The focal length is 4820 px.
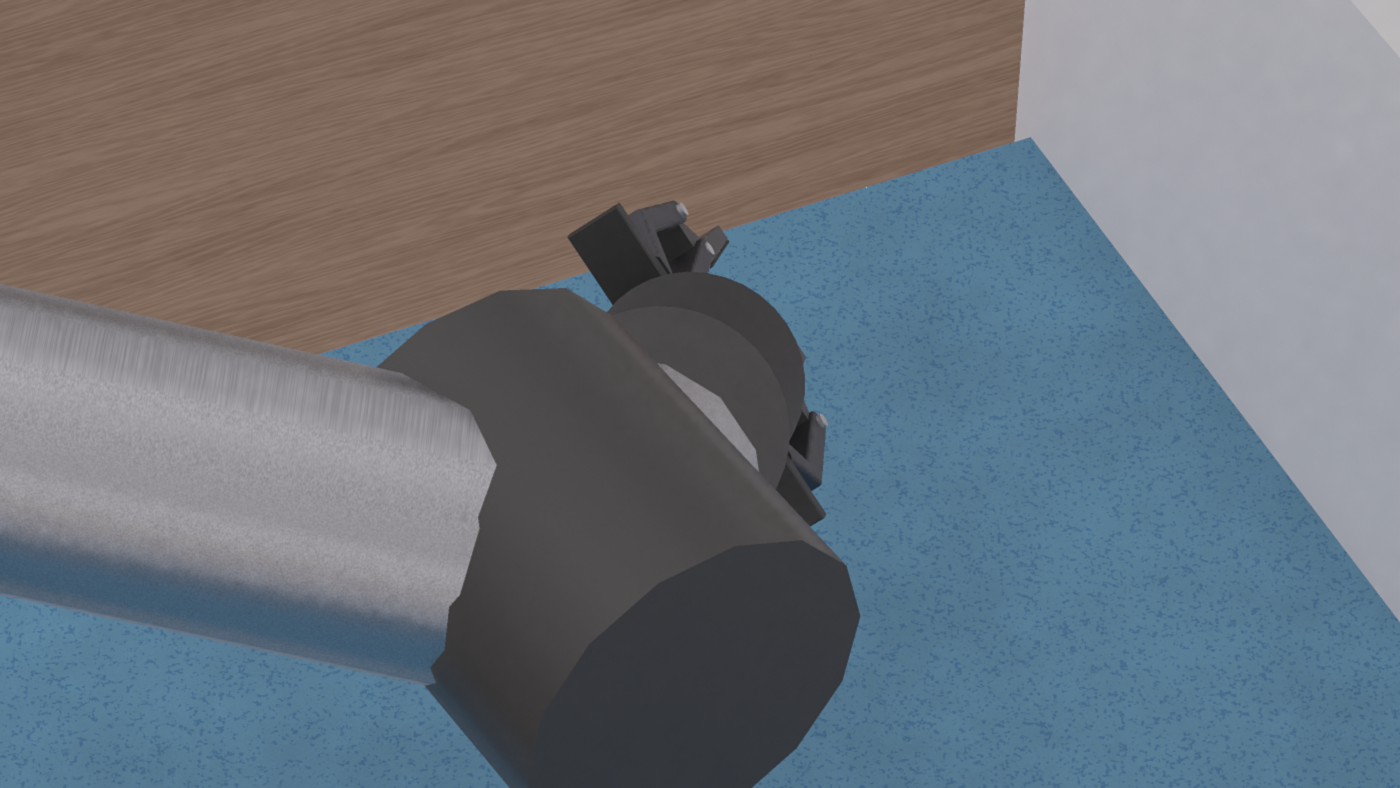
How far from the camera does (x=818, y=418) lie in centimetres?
152.9

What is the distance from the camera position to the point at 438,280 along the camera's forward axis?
2939 millimetres

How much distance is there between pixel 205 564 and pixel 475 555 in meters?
0.069

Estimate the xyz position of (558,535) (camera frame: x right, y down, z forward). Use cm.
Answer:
(-3.6, 3.6, 122.4)

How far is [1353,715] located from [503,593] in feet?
1.644

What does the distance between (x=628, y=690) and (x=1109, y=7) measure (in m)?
0.589

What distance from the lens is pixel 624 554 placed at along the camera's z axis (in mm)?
1214

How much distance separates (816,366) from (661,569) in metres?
0.557

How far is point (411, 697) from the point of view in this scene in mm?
1644

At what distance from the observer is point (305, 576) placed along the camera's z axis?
1.233 metres

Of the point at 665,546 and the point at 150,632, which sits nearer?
the point at 665,546

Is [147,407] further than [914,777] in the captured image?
No

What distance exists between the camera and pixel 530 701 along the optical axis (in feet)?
3.988

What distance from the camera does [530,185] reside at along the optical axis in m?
3.002

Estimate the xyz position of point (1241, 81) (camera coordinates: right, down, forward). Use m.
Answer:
(0.187, -0.108, 1.665)

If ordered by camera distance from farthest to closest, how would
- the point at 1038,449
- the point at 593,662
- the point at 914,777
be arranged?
1. the point at 1038,449
2. the point at 914,777
3. the point at 593,662

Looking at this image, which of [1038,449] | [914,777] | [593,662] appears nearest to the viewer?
[593,662]

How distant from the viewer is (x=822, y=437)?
1523mm

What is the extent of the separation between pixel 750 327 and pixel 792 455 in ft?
0.220

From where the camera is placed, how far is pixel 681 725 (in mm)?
1251

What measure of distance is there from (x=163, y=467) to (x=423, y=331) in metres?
0.087

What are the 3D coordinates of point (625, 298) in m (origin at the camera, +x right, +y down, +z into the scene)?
(-0.022, -0.029, 1.453)

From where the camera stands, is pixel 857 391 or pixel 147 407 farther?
pixel 857 391
